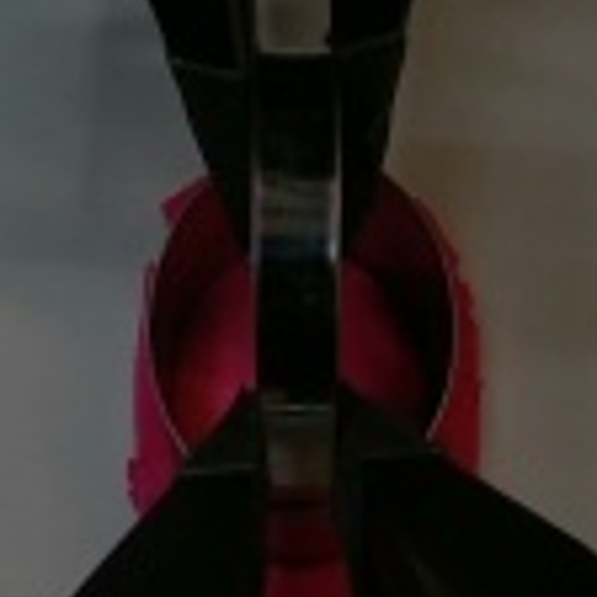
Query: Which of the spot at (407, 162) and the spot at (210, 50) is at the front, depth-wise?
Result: The spot at (210, 50)
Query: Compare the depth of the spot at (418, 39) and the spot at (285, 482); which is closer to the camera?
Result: The spot at (285, 482)
